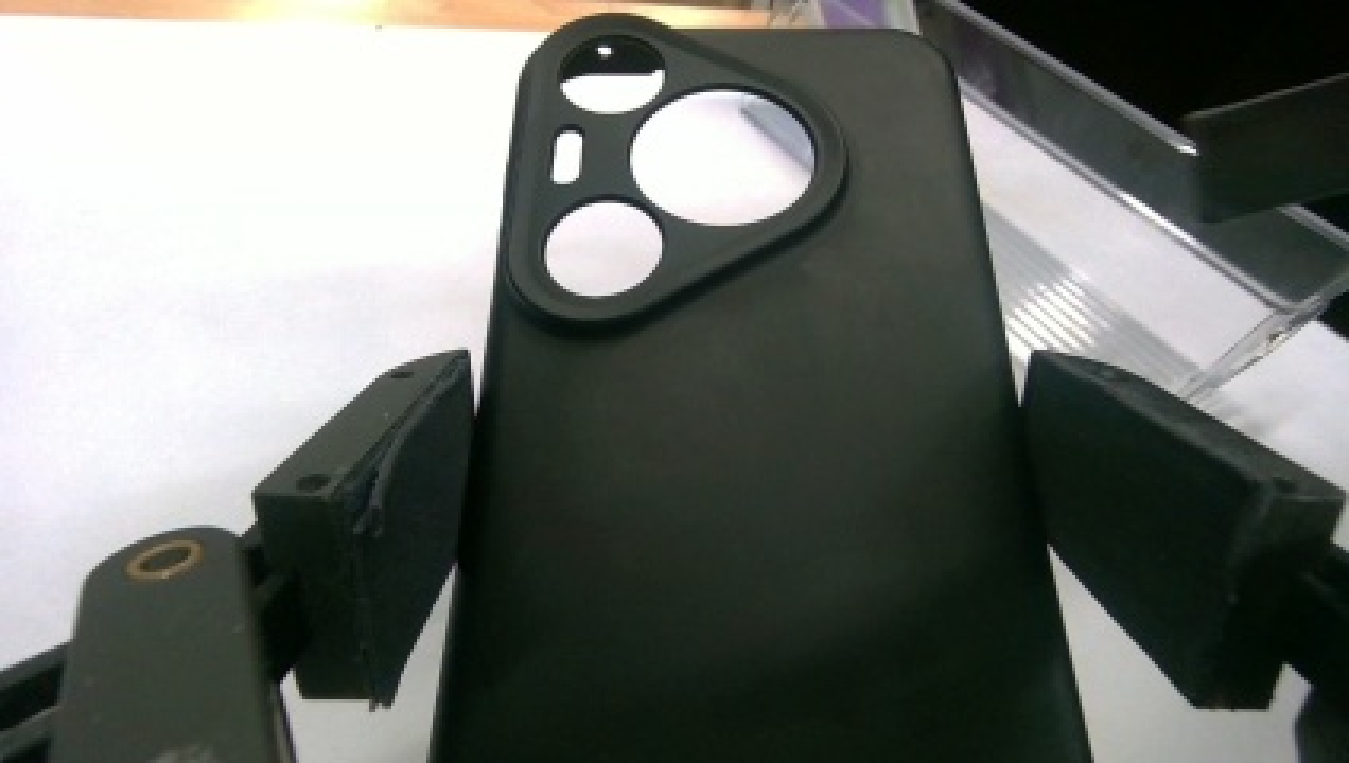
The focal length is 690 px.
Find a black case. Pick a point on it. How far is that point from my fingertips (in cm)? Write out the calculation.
Where the fingertips would meet: pixel (736, 394), depth ≈ 11.2 cm
Black case: pixel (755, 583), depth ≈ 7.9 cm
Ahead = object depth - fingertip depth = 7.9 - 11.2 = -3.3 cm
Right of the fingertips ≈ -0.1 cm
Down from the fingertips ≈ 2.1 cm
Total distance = √(ahead² + right² + down²) = √((-3.3)² + (-0.1)² + 2.1²) = 3.9 cm
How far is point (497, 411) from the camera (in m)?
0.09
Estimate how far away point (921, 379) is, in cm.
8.9
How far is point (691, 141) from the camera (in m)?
0.34
